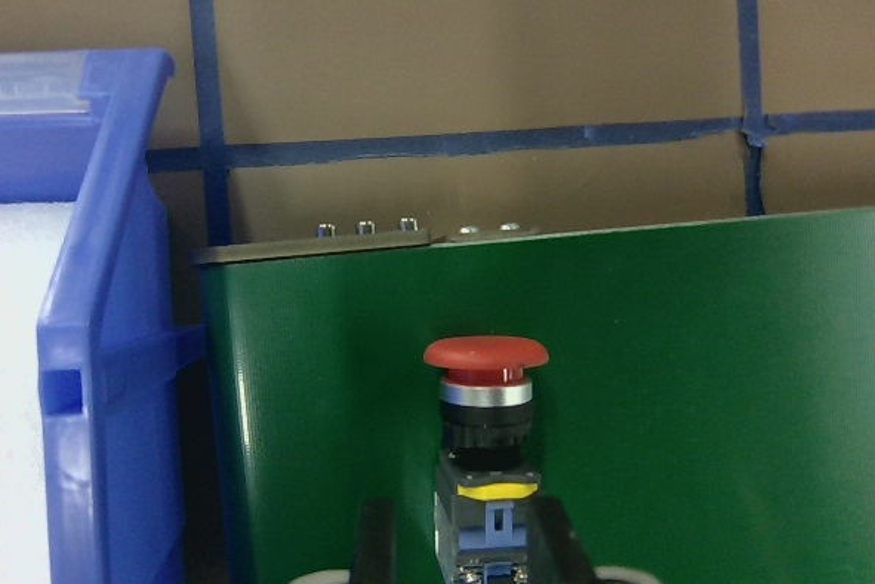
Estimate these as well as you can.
1. With respect to the red-capped button, is the blue bin @ <34, 143> on the right or the left as seen in the photo?
left
2. Which way does the red-capped button have to go in the picture to reach the blue bin @ <34, 143>? Up or down?
up
